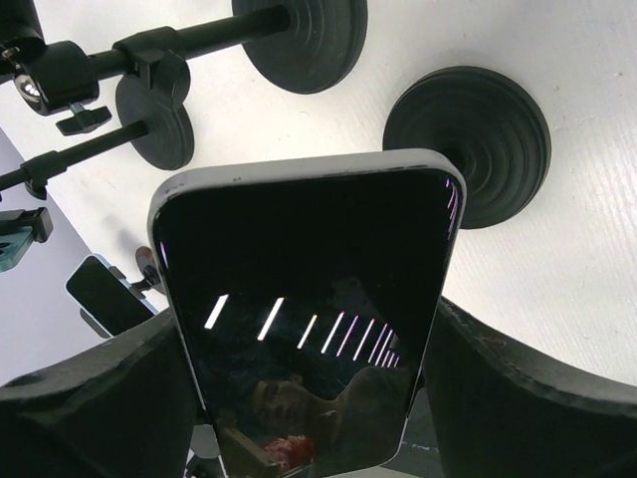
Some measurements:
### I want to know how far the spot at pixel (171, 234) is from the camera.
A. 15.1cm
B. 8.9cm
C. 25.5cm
B. 8.9cm

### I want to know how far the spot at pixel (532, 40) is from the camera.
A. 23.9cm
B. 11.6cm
A. 23.9cm

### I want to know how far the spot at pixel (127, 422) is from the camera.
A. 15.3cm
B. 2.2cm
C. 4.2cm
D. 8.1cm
D. 8.1cm

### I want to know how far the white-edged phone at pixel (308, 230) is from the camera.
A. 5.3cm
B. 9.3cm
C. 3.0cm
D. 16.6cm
B. 9.3cm

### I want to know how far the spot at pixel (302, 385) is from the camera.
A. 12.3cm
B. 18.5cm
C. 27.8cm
A. 12.3cm

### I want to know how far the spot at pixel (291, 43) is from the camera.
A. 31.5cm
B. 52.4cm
A. 31.5cm

